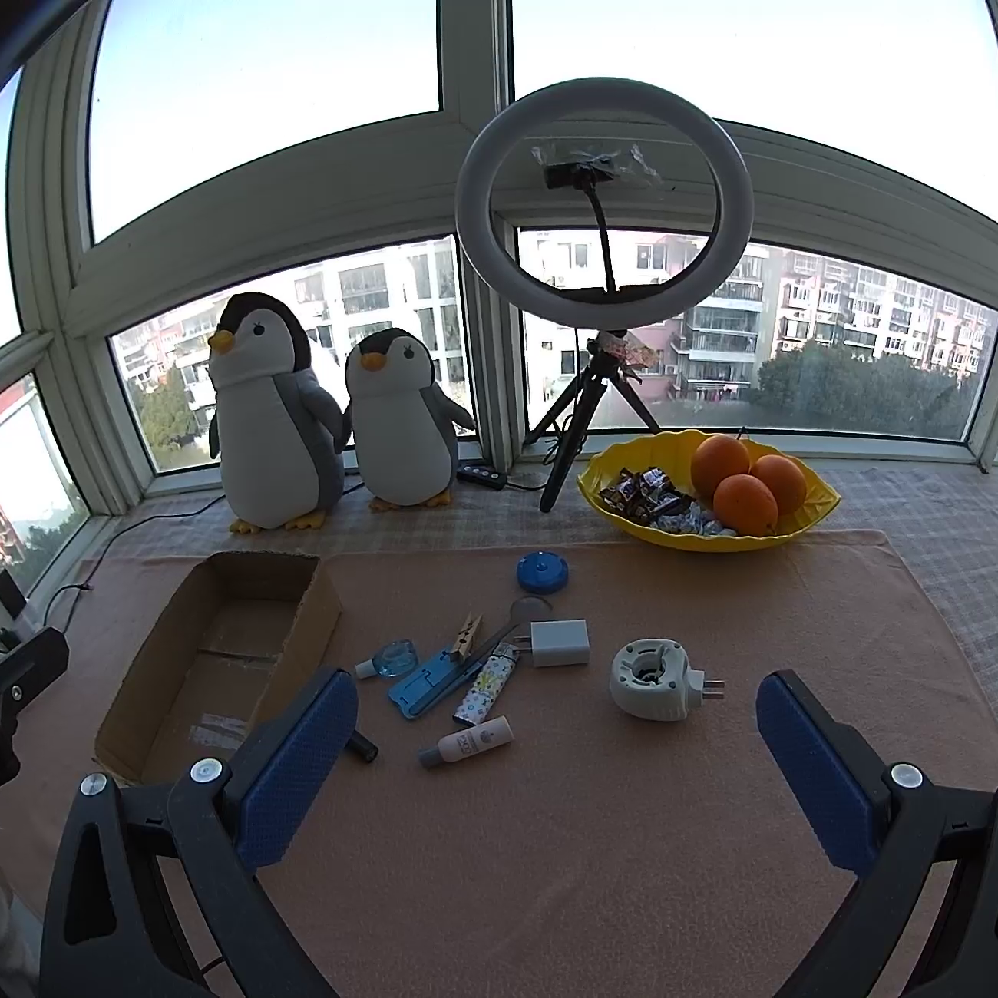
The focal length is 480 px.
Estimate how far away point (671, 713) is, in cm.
31.9
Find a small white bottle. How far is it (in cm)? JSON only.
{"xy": [495, 732], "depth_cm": 31.9}
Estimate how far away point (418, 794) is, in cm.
29.5
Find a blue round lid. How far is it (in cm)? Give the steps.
Pixel: (542, 570)
Edge pixels: (517, 573), (567, 573)
Span in the image = 567 − 517 = 50 px
True span ≈ 4.9 cm
Depth = focal length × true span / span in the image = 480 × 4.9 / 50 = 47.0 cm
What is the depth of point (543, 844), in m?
0.267
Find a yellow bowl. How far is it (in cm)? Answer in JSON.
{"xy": [669, 452], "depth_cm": 58.6}
